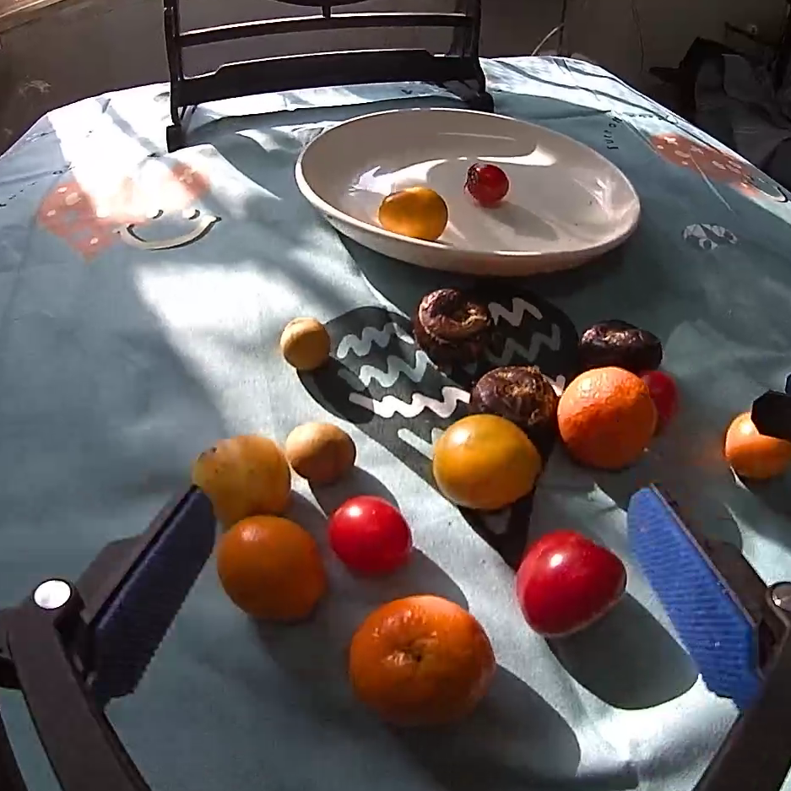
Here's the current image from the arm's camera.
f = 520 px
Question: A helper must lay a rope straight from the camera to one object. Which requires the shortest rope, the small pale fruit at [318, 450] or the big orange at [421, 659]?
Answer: The big orange.

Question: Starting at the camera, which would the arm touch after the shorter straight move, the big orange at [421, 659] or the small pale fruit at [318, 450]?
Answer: The big orange.

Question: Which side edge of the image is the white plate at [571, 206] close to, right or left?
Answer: Right.

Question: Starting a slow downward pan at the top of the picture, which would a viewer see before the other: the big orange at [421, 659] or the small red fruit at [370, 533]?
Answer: The small red fruit.

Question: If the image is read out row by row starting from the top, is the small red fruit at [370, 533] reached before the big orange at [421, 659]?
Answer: Yes.

